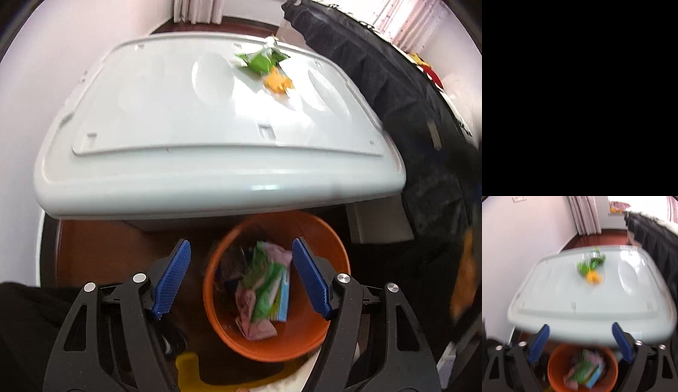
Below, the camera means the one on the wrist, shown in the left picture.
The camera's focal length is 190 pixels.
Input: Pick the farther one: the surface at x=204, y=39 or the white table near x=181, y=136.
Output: The surface at x=204, y=39
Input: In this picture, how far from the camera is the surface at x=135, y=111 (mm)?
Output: About 198 millimetres
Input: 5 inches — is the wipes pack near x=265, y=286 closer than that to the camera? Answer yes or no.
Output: No
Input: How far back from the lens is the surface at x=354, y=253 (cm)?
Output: About 41.3 centimetres
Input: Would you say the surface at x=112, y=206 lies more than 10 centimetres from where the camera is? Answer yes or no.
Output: Yes
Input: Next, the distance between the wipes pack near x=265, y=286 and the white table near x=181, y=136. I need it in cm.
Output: About 27.2 centimetres
